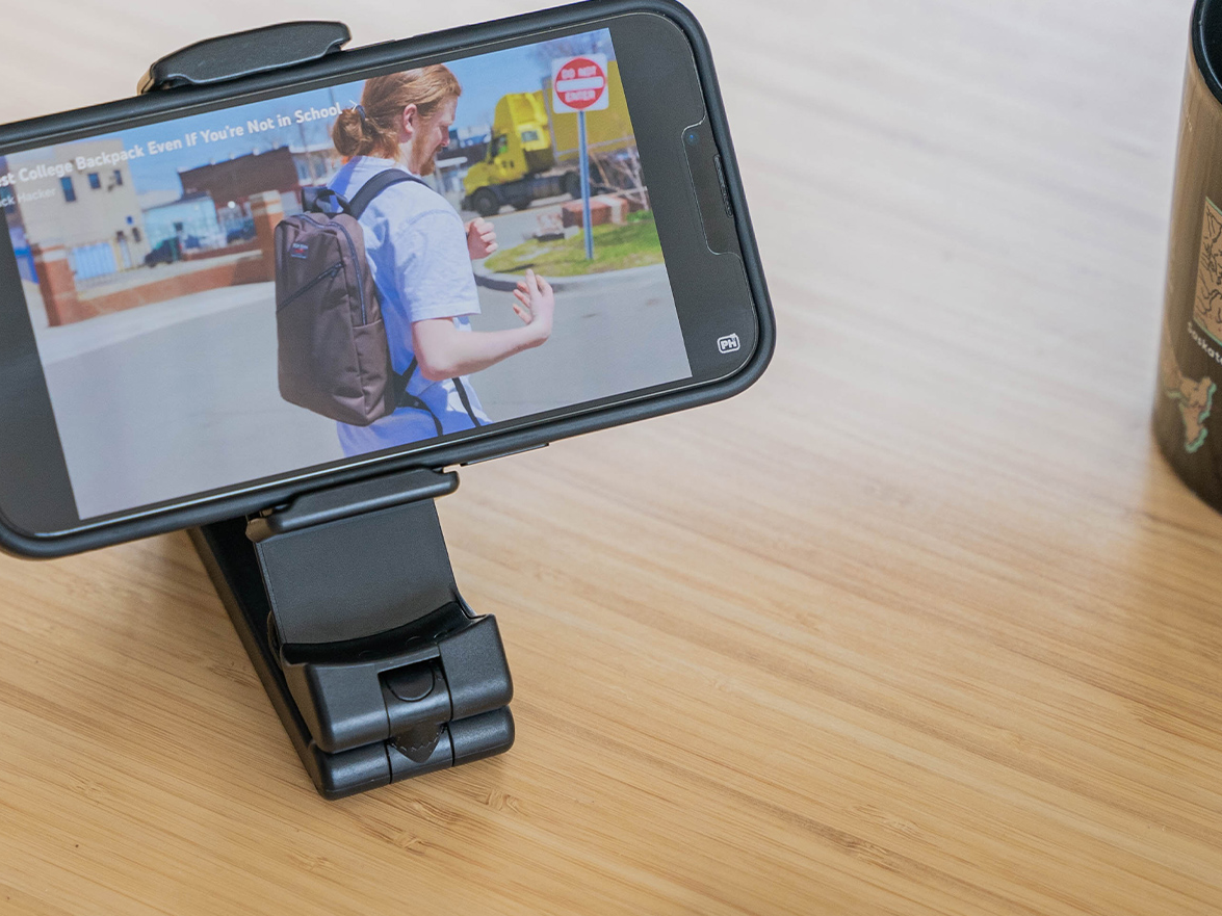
Width of the black folding phone stand at x=348, y=568 please. In centimetres, please. Return JSON.
=> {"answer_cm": 4.0}
wondering how long the black folding phone stand at x=348, y=568 is
In centimetres, please. Return JSON.
=> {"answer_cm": 13.2}
What's the distance from my viewpoint to the black folding phone stand at x=348, y=568 (centimetres)? Return JSON.
=> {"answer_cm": 53.5}
